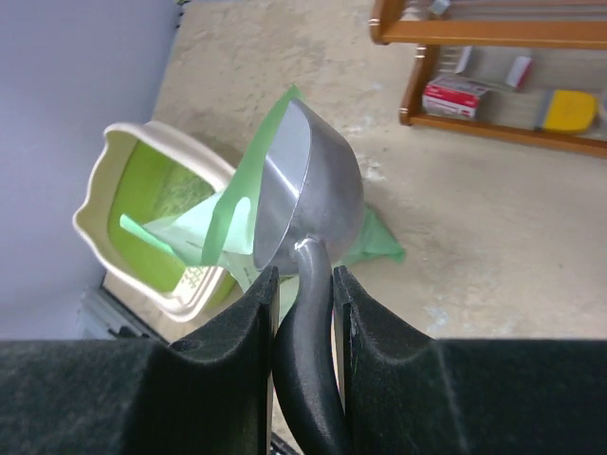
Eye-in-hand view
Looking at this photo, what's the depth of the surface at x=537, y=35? 30.3 centimeters.
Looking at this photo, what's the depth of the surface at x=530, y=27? 30.7 centimeters.
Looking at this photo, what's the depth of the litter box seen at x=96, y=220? 72.5 centimeters.
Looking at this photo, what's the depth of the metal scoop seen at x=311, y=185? 16.0 centimeters.
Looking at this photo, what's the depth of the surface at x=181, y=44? 84.5 centimeters.
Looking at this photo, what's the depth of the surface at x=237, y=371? 6.3 centimeters.
